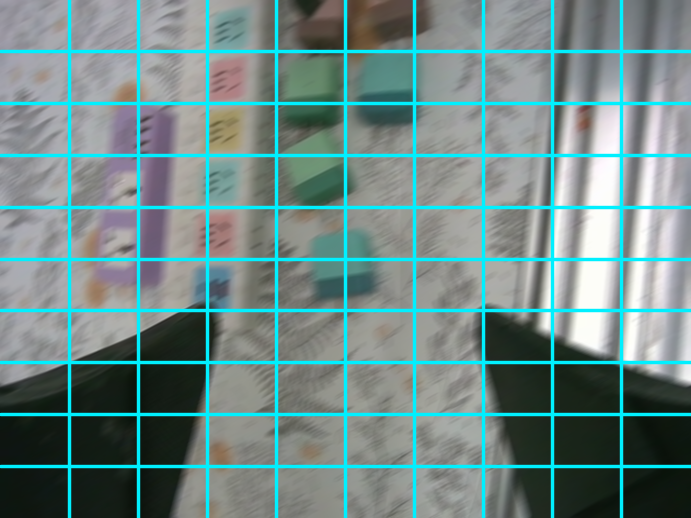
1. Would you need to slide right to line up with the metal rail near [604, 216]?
Yes.
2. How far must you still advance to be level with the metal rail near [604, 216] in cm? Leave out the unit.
11.6
